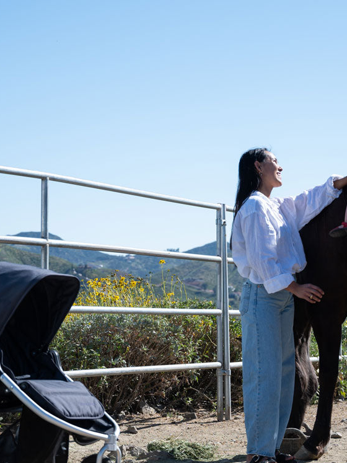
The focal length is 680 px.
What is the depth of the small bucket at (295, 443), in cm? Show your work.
Edges: (298, 429), (289, 454)
True size ≈ 17.1 cm
Size in pixels = √((298 − 289)² + (454 − 429)²) = 27 px
Depth = focal length × true size ÷ size in pixels = 680 × 17.1 ÷ 27 = 430.7 cm
